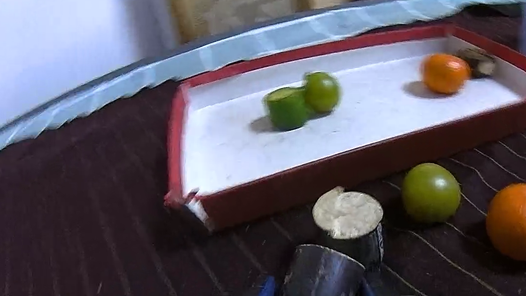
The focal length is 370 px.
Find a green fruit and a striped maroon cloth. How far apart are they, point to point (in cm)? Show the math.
Green fruit: pixel (431, 188), depth ≈ 18.7 cm
Striped maroon cloth: pixel (60, 232), depth ≈ 24.1 cm
Gap across the image ≈ 26.8 cm
Depth gap = 24.1 - 18.7 = 5.4 cm
Total distance = √(gap across the image² + depth gap²) = √(26.8² + 5.4²) = 27.3 cm
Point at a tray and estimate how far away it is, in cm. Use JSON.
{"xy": [234, 170], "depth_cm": 26.2}
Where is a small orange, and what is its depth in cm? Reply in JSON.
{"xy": [523, 216], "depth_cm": 16.1}
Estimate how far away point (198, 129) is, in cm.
31.6
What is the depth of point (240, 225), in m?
0.222
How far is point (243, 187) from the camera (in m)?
0.197
